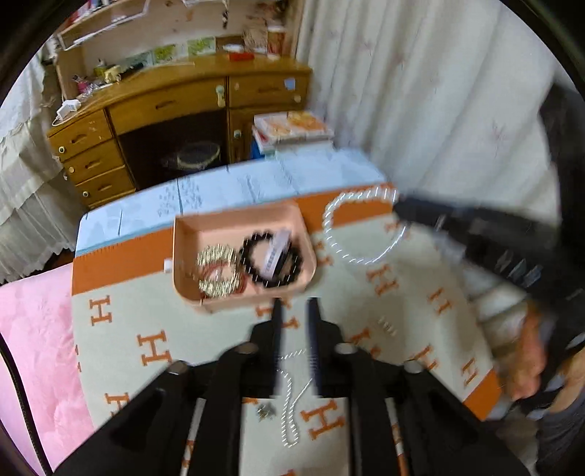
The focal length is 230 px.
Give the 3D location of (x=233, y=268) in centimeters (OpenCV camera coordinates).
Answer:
(-7.9, 2.7, 29.9)

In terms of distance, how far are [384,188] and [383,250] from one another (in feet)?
0.54

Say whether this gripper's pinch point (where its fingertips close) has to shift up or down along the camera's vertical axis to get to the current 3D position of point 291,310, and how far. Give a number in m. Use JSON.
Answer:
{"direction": "down", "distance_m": 0.047}

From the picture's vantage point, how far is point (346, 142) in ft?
2.56

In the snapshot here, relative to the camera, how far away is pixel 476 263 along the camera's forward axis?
0.07m

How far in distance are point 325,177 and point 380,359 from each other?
1.129ft

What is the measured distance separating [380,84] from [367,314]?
0.63 metres

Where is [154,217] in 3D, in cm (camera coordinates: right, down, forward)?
(-23.8, -5.4, 33.8)

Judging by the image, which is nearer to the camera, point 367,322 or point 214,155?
point 367,322

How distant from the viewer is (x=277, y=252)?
26.8cm

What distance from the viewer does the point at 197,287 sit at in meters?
0.28

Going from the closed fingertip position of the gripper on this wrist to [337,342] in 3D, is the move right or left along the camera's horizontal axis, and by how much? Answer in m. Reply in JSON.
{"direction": "right", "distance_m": 0.019}

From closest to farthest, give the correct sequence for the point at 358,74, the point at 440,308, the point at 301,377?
the point at 301,377
the point at 440,308
the point at 358,74

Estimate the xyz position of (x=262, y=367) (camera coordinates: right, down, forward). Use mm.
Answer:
(-10, 43, 73)

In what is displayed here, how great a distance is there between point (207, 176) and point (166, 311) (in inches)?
10.27

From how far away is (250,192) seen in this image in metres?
0.39

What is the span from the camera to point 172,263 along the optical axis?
269mm

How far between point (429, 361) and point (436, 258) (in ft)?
0.65

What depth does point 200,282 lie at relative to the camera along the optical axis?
0.919 ft

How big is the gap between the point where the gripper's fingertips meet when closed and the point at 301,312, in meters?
0.17

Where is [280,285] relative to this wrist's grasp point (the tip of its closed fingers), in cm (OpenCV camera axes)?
(-1.4, 1.4, 16.3)

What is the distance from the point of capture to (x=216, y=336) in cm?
26.0

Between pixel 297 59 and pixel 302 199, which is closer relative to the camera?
pixel 302 199

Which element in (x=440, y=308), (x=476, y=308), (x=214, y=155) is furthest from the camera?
(x=214, y=155)

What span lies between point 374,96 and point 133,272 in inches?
29.34

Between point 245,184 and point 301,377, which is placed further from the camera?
point 245,184

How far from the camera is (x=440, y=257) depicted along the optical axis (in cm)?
37.0
